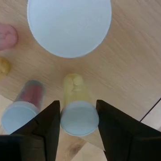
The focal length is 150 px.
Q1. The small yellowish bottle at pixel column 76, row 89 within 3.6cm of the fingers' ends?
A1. yes

